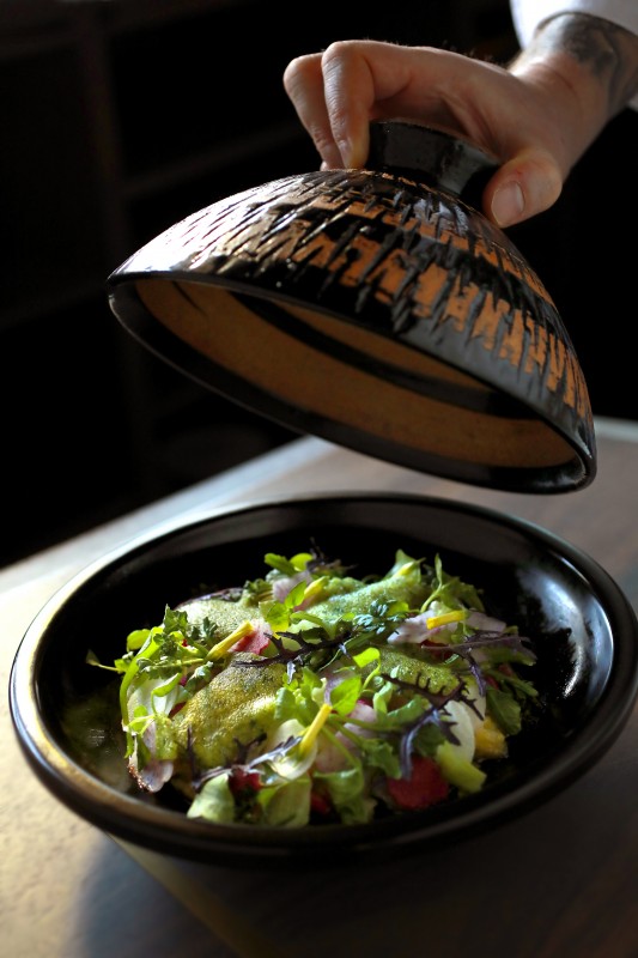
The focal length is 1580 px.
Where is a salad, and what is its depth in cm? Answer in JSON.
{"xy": [324, 693], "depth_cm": 60.0}
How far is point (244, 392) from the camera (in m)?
0.68
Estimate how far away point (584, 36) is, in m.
0.83
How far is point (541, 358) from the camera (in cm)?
56.3
